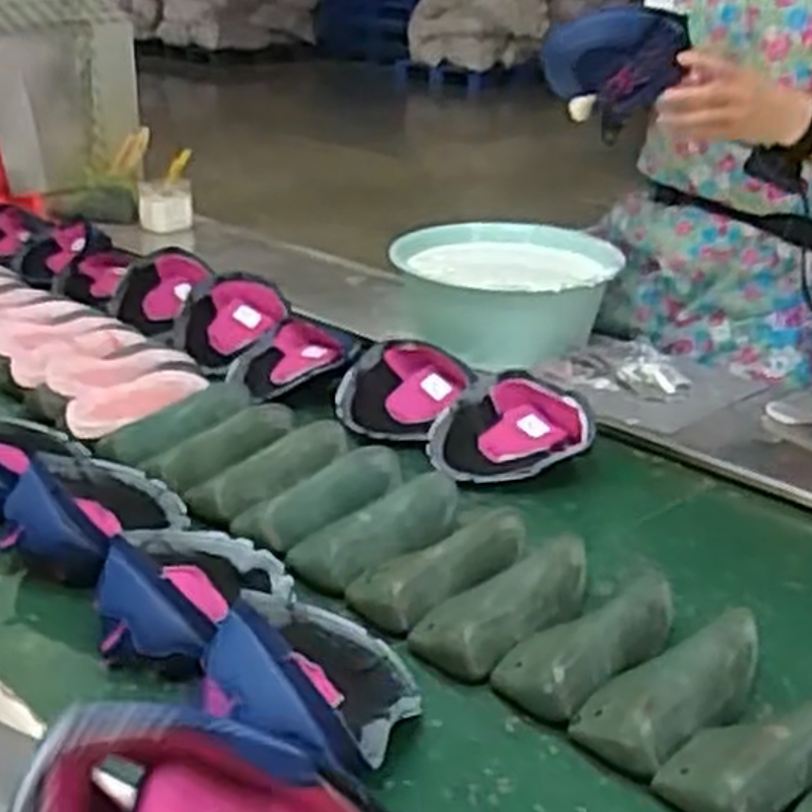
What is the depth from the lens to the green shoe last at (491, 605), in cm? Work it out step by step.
Edge pixels: (418, 657), (582, 539)
True span across the view ≈ 17.6 cm
Span in pixels = √((582 − 418)² + (657 − 539)²) = 202 px
Focal length ≈ 1100 px
Depth = focal length × true span / span in pixels = 1100 × 17.6 / 202 = 95.8 cm
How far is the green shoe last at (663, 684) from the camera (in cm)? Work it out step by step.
Edge pixels: (573, 741), (752, 613)
True span across the view ≈ 17.1 cm
Span in pixels = √((752 − 573)² + (741 − 613)²) = 220 px
Depth = focal length × true span / span in pixels = 1100 × 17.1 / 220 = 85.5 cm
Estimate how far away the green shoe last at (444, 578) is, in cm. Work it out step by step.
Edge pixels: (363, 619), (519, 515)
True span across the view ≈ 17.3 cm
Span in pixels = √((519 − 363)² + (619 − 515)²) = 187 px
Depth = focal length × true span / span in pixels = 1100 × 17.3 / 187 = 101.8 cm
